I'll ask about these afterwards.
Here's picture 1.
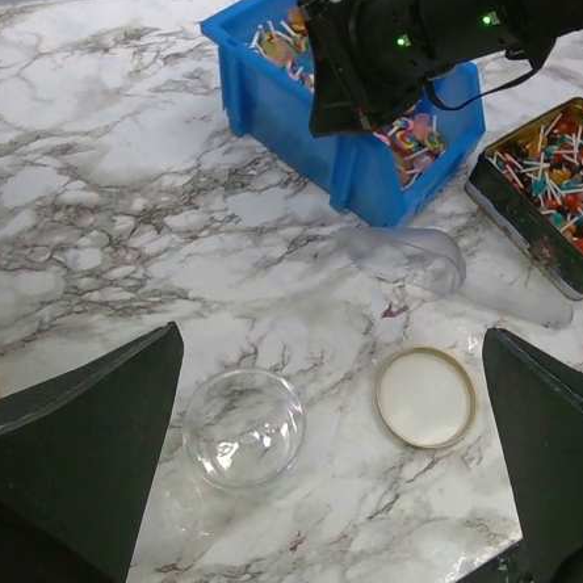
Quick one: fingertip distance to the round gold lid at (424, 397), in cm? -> about 30.3 cm
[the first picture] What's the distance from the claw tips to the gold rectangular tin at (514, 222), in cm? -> about 40.5 cm
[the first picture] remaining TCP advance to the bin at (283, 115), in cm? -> about 32.9 cm
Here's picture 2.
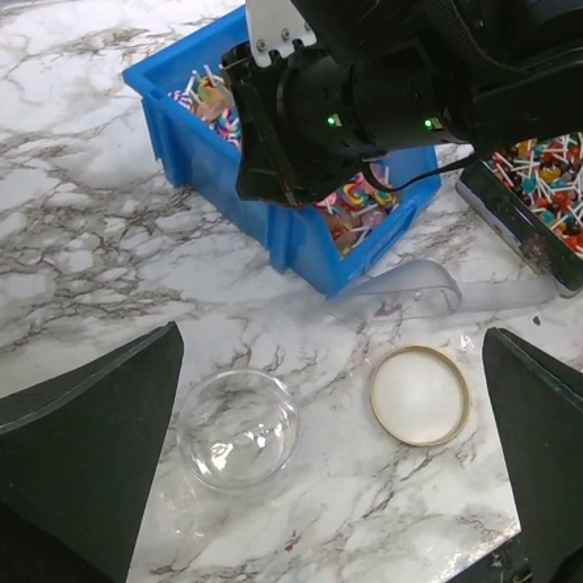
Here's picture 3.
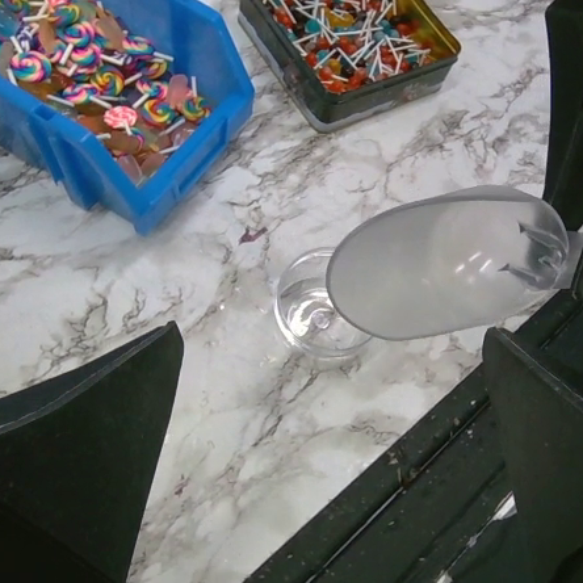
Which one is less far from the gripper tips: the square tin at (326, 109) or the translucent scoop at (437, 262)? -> the translucent scoop
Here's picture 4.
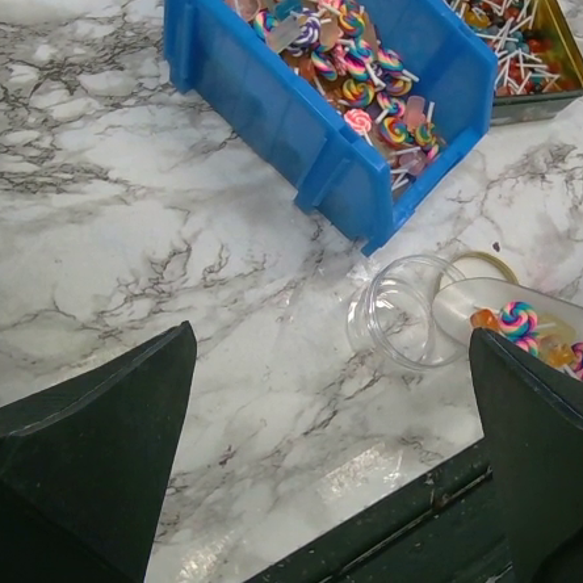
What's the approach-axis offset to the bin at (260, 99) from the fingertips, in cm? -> about 23.4 cm
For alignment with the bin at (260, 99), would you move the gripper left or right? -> left
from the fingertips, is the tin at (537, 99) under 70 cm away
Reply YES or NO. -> YES
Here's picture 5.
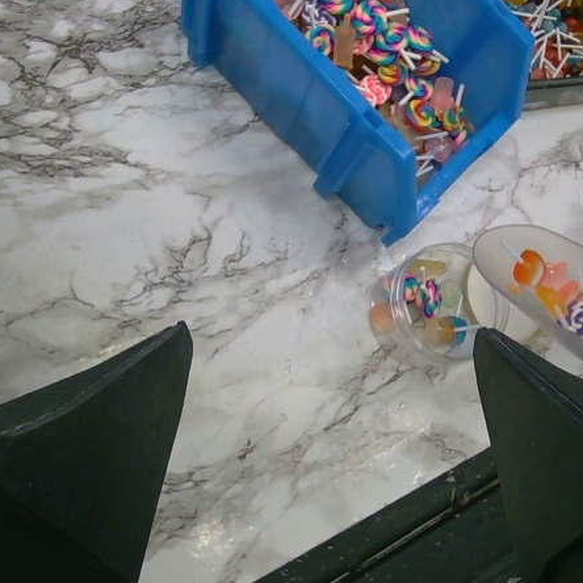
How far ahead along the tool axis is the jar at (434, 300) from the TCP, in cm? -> about 14.9 cm
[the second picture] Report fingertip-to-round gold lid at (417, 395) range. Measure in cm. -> about 30.4 cm
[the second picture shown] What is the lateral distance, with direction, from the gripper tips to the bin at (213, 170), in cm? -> left 11.1 cm
